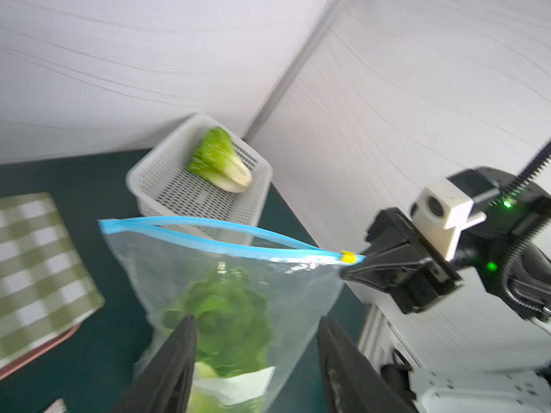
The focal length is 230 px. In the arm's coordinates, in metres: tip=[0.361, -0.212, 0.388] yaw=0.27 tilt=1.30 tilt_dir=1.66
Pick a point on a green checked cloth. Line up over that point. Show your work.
Green checked cloth: pixel (13, 286)
Where the gripper would land: (116, 410)
Offset right in the picture ≈ -0.181 m
Offset up in the picture ≈ 0.117 m
Picture right, in the arm's axes = (cos(yaw), sin(yaw)) = (cos(0.27), sin(0.27)) = (0.964, 0.267)
Picture up, in the arm's axes = (-sin(yaw), cos(yaw)) = (-0.267, 0.964)
Move = offset right × picture right + offset up × picture up = -0.181 × (0.964, 0.267) + 0.117 × (-0.267, 0.964) = (-0.206, 0.064) m
Target = tip + move = (0.361, -0.212) + (-0.206, 0.064) = (0.155, -0.148) m
Distance to move = √((-0.206)² + 0.064²) = 0.216 m
Lined up before the move (within 0.02 m)? 0.216 ≥ 0.02, so no
